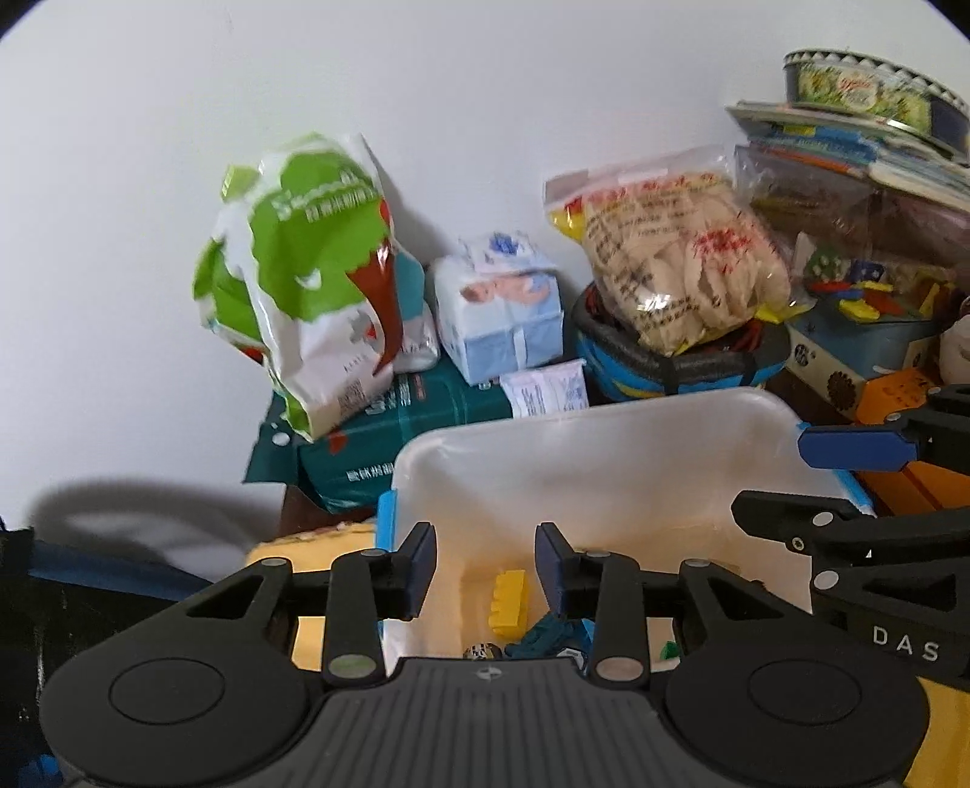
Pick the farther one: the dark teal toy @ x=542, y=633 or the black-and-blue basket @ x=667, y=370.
the black-and-blue basket
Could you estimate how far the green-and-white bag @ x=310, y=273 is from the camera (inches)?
approx. 13.9in
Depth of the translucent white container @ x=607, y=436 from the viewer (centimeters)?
approx. 29.6cm
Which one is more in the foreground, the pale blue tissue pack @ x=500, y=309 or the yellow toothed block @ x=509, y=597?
the yellow toothed block
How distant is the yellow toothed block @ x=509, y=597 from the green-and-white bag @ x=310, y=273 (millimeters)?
approx. 309mm
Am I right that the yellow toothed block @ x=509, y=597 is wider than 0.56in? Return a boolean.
true
